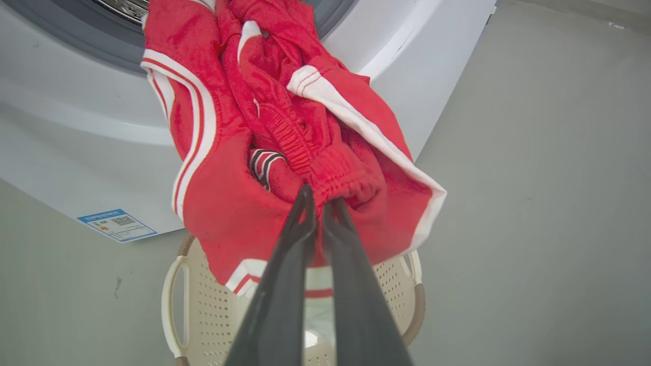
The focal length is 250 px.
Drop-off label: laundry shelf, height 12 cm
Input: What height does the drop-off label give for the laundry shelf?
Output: 12 cm
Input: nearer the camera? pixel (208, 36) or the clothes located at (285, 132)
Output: the clothes located at (285, 132)
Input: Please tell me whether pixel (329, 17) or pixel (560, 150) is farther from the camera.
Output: pixel (560, 150)
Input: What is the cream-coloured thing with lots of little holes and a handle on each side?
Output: A laundry basket
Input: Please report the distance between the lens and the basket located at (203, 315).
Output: approx. 13.6 in
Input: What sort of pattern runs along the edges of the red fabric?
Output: White and red stripes
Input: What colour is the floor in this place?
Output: Grey
